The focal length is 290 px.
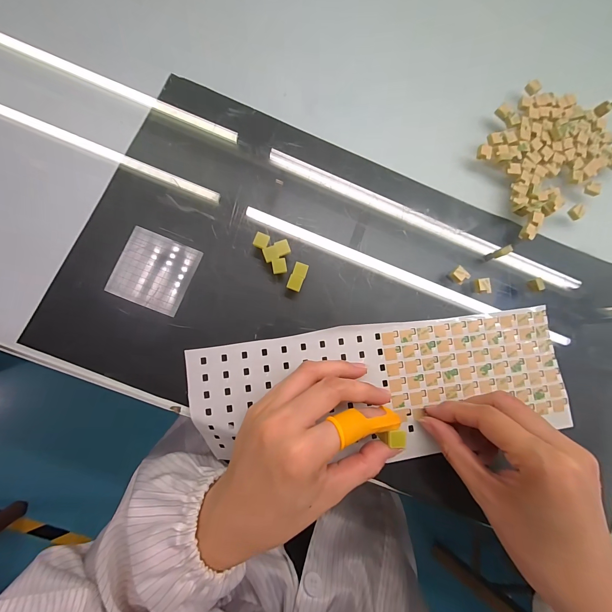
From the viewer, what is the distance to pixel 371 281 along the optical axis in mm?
813

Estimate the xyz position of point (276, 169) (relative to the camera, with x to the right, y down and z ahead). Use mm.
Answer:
(-99, -453, 948)

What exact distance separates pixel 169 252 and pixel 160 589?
2678 millimetres

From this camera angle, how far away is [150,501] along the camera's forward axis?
0.653 feet

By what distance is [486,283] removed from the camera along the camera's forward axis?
23.2cm

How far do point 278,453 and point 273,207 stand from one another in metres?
0.97

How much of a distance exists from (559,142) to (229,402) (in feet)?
1.17

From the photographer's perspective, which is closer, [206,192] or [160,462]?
[160,462]

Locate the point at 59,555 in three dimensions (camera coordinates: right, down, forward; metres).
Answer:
(-0.210, 0.212, 0.243)

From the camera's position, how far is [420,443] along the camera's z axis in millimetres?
213

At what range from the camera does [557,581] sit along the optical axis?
0.482ft

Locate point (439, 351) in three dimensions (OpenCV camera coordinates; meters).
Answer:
(0.105, 0.036, 0.226)

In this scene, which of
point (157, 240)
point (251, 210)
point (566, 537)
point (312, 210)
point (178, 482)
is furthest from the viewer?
point (157, 240)

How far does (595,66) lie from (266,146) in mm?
790

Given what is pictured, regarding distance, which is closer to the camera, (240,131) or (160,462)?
(160,462)

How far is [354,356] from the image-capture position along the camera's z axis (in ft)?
0.71

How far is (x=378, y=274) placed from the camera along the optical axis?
2.643ft

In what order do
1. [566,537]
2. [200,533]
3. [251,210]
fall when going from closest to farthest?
1. [566,537]
2. [200,533]
3. [251,210]

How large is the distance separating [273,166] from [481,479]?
0.97m

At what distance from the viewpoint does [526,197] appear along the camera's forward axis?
245 mm

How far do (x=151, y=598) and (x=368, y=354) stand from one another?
20.4cm

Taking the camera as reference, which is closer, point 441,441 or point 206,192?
point 441,441

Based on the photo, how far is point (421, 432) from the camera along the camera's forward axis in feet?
0.70
